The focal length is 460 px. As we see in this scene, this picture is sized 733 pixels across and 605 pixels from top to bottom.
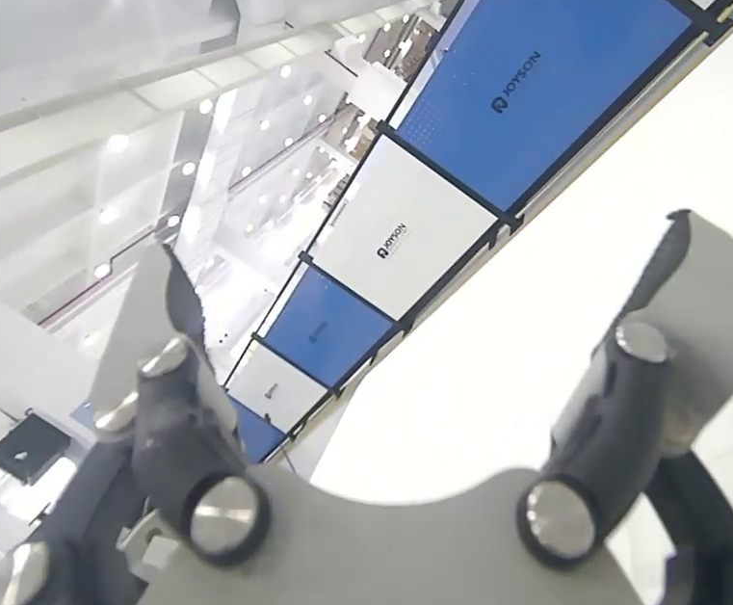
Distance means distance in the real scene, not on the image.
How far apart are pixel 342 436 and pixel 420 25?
10033 millimetres

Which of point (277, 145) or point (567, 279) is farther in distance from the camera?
point (277, 145)

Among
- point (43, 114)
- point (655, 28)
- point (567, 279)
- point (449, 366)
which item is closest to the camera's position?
point (567, 279)

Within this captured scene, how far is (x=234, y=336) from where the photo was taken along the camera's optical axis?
28.368ft

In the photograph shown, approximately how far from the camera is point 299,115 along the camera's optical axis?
28.297 feet

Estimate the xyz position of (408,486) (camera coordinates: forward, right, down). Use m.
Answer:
(0.477, 0.050, 0.177)

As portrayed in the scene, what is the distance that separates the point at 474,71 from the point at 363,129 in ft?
23.62

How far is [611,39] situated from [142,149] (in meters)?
7.23

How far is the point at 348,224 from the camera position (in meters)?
3.16

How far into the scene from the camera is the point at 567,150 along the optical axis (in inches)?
89.90

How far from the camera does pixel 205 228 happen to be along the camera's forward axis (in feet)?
28.33

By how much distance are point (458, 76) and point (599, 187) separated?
2.12m

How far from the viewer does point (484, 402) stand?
42.3cm

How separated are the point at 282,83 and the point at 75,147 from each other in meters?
4.10

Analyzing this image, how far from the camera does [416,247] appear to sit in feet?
10.18

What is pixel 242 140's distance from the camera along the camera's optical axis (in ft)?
26.83

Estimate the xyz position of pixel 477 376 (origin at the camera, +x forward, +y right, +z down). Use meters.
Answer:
(0.469, 0.123, 0.070)

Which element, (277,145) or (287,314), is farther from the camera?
(277,145)

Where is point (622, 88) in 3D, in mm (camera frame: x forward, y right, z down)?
(1954, 1348, -1116)

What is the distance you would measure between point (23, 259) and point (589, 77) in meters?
7.66

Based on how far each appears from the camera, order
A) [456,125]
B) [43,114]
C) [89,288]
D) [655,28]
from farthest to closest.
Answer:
[89,288] > [43,114] > [456,125] > [655,28]

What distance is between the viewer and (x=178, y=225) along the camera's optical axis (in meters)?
8.43

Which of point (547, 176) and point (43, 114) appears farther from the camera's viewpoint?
point (43, 114)
